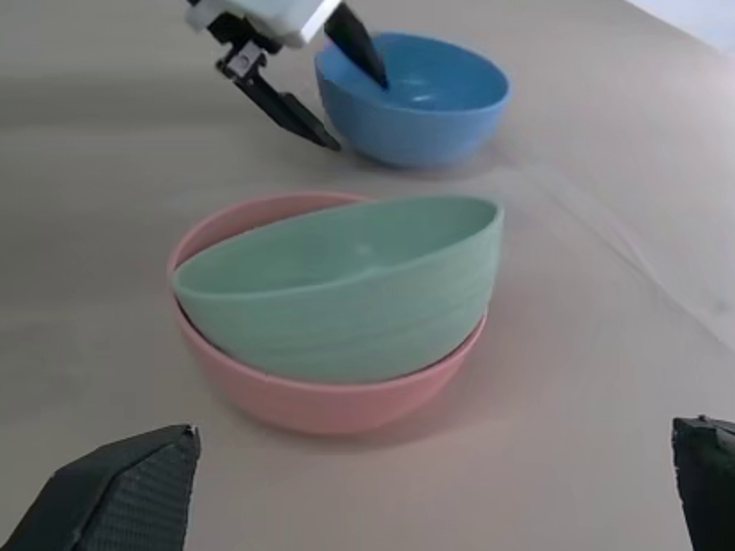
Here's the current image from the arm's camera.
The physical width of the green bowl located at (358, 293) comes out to 12 centimetres.
